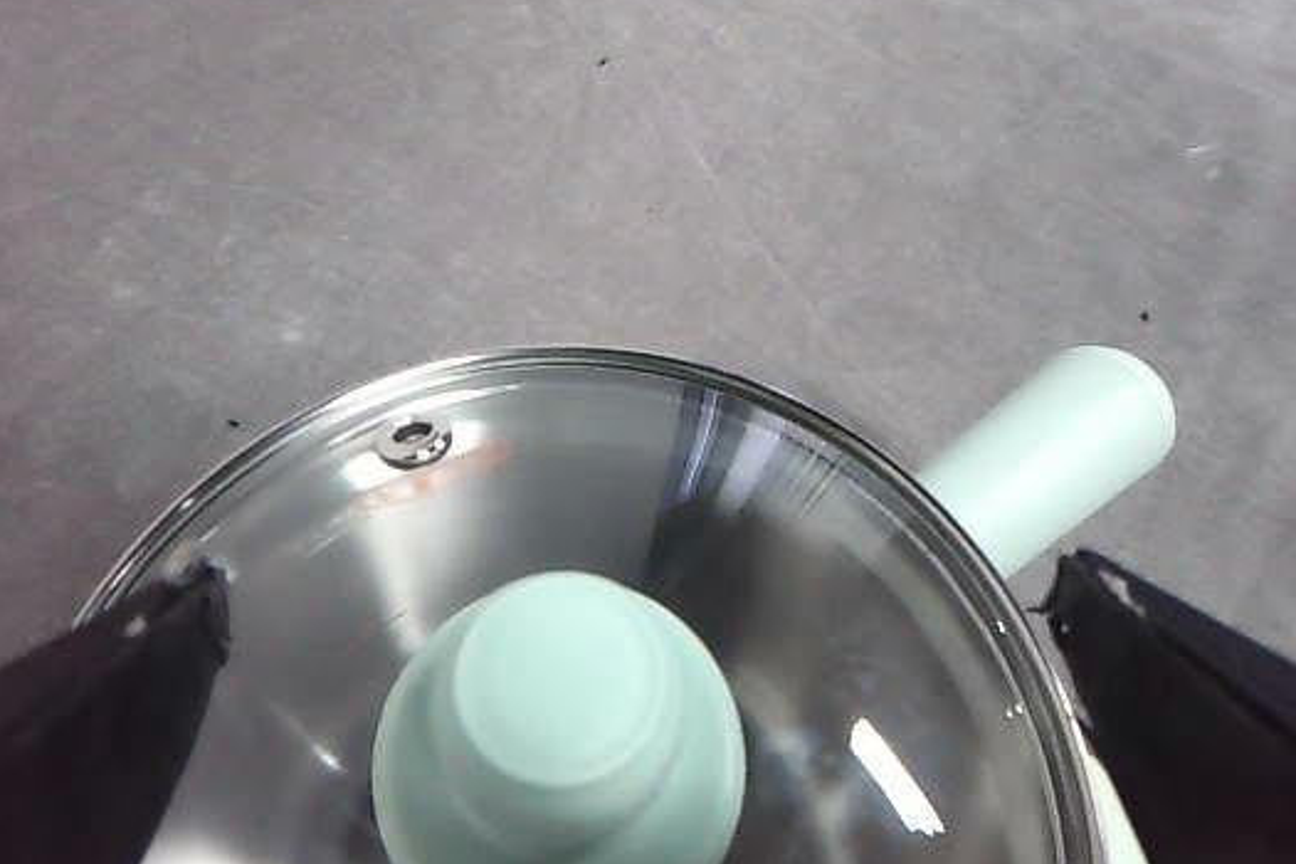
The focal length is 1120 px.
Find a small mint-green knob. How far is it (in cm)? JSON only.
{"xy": [561, 751], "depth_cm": 13.1}
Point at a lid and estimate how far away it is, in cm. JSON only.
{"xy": [912, 766], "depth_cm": 18.7}
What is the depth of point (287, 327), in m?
0.392
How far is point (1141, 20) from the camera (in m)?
0.529
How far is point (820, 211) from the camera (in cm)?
44.2
